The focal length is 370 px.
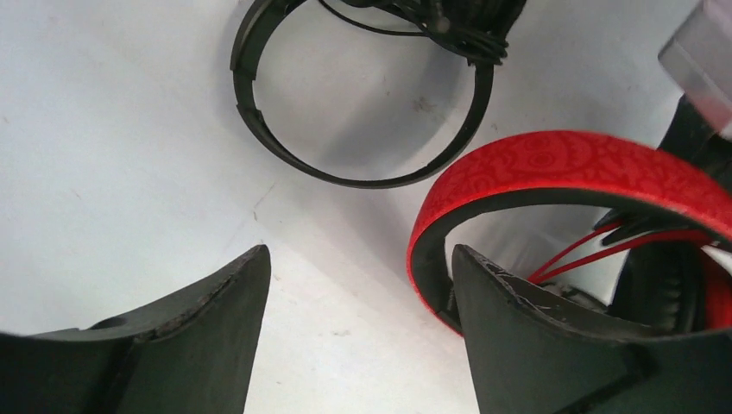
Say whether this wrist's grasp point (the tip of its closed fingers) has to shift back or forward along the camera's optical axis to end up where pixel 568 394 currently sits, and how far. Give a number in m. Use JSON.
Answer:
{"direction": "back", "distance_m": 0.084}

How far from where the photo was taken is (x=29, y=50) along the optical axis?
24.9cm

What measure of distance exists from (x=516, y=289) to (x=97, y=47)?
29.8cm

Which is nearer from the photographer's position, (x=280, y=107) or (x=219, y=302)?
(x=219, y=302)

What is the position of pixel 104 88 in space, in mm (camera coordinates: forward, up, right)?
(251, 82, -181)

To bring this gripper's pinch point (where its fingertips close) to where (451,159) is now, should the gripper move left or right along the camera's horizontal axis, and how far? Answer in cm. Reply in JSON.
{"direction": "right", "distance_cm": 4.9}

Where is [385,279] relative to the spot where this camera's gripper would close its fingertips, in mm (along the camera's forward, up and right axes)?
(115, -33, 14)

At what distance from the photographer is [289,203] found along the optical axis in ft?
0.849

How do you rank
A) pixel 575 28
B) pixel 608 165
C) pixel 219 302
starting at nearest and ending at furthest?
pixel 219 302, pixel 608 165, pixel 575 28

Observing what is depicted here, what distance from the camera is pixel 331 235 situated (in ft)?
0.856

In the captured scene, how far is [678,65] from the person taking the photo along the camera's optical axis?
127mm

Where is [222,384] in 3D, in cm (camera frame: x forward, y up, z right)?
(9.6, -4.6, -3.8)

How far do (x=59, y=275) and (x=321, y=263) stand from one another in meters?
0.190

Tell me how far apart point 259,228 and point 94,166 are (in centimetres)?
12.3

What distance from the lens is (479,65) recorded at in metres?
0.206

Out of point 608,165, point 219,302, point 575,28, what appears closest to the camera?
point 219,302

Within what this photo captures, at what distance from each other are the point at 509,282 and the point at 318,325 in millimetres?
193

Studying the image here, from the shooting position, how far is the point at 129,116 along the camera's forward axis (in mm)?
253

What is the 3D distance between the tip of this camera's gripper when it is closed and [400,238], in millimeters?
115

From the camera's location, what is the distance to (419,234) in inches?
6.66

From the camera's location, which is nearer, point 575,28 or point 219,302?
point 219,302

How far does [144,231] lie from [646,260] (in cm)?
32.3

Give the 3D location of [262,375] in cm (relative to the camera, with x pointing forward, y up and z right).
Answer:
(27.3, -12.4, -7.8)

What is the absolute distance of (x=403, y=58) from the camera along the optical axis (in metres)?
0.248

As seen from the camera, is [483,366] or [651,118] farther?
[651,118]

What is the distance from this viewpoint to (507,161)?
0.469ft

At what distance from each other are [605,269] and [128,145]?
34.7cm
